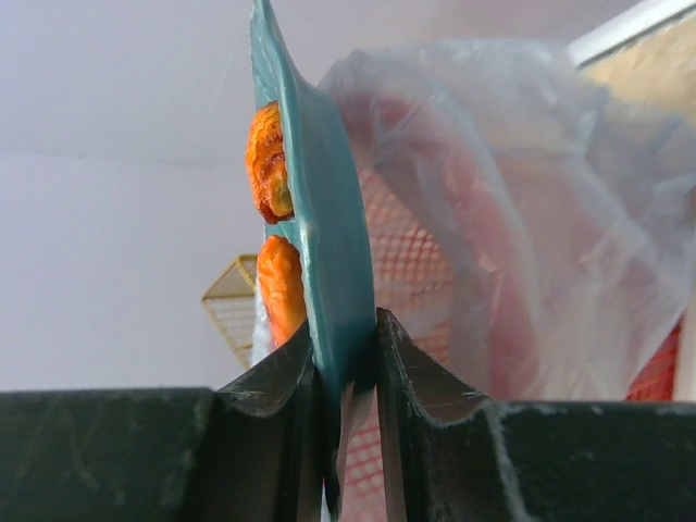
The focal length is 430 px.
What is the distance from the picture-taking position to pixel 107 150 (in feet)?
1.93

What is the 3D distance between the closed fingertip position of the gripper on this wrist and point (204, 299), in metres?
0.49

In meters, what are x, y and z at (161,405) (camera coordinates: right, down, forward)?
(-0.015, 0.011, 0.034)

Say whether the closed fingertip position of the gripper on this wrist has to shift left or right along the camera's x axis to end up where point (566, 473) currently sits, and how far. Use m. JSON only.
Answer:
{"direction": "right", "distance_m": 0.016}

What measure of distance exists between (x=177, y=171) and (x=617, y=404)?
2.340 ft

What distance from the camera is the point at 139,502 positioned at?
2.9 cm

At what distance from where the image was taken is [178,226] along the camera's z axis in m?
0.66

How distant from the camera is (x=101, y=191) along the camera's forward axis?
0.61m

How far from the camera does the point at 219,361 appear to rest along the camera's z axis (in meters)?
0.67

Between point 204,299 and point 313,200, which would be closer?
point 313,200

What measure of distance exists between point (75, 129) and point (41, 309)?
0.24 meters

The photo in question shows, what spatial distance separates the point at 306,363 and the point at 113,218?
62.9 centimetres

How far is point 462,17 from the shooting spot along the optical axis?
33.4cm

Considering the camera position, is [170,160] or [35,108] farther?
[170,160]

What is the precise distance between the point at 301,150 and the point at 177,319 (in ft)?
2.01

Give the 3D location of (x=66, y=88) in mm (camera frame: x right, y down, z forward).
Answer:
(-289, -178, 421)

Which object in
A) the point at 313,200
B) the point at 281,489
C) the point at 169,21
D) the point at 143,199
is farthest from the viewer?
the point at 143,199

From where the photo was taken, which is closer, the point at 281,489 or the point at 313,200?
the point at 281,489

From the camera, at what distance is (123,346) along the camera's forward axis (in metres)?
0.61

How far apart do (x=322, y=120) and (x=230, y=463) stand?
0.09m

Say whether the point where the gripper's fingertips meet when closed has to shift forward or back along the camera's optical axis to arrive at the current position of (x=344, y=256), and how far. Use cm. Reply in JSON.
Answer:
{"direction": "back", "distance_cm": 3.8}

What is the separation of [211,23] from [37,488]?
379mm

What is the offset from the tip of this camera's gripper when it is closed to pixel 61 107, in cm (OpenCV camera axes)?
(-31.7, -19.1, 30.6)

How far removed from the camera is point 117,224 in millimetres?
618

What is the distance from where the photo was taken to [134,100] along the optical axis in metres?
0.45

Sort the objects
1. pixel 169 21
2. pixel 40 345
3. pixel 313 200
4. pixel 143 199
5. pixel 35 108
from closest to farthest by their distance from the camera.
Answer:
1. pixel 313 200
2. pixel 169 21
3. pixel 35 108
4. pixel 40 345
5. pixel 143 199

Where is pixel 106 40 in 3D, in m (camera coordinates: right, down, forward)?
(-0.206, -0.187, 0.347)
